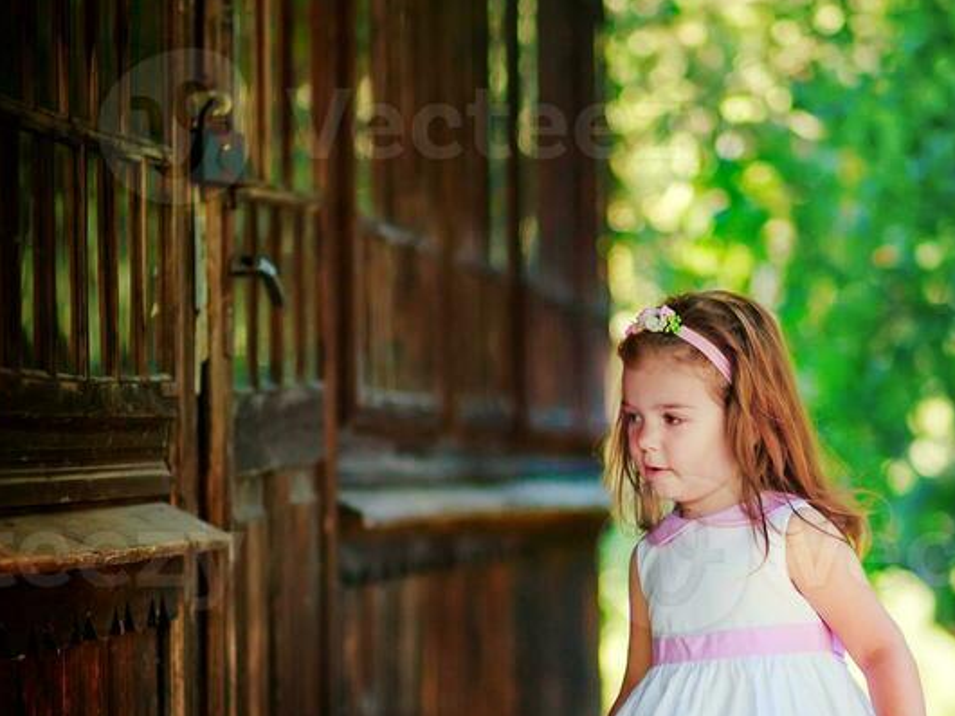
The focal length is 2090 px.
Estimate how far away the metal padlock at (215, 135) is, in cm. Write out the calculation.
Opposite edges: (219, 94), (218, 188)
Physical size: about 17.3 cm
Size in pixels = sqrt((219 - 218)^2 + (188 - 94)^2) = 94 px
Distance = focal length * physical size / size in pixels = 2090 * 17.3 / 94 = 384.6 cm
